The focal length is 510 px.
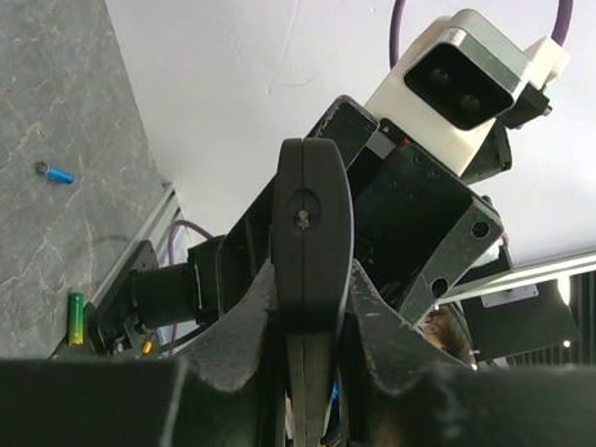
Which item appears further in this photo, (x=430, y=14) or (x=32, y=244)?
(x=430, y=14)

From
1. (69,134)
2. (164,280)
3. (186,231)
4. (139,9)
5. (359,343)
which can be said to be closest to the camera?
(359,343)

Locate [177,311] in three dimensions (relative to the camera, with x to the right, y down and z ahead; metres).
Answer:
(-0.122, 0.089, 0.523)

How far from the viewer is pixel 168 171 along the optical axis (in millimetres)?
807

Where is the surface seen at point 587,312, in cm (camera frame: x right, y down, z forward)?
(192.1, 59.2, 326.8)

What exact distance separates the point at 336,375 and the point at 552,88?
82.4cm

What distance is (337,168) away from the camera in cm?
9.0

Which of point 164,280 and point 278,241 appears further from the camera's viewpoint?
point 164,280

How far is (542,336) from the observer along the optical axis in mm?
1008

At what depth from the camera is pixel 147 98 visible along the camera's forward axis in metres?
0.757

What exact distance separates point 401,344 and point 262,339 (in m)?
0.024

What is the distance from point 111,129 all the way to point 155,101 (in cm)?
16.8

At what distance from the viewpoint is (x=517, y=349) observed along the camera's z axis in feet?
3.332

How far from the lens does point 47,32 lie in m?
0.484

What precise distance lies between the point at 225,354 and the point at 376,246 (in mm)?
177

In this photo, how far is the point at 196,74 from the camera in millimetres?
750

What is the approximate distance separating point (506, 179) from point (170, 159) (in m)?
0.554

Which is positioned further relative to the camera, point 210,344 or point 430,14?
point 430,14

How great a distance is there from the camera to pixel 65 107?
1.609ft

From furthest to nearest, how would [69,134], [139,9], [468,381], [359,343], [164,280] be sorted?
[139,9]
[164,280]
[69,134]
[359,343]
[468,381]

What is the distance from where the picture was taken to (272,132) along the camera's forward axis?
0.794m

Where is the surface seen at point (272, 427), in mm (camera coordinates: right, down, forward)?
(-4, 36, 90)

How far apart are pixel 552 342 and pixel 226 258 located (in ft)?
3.139
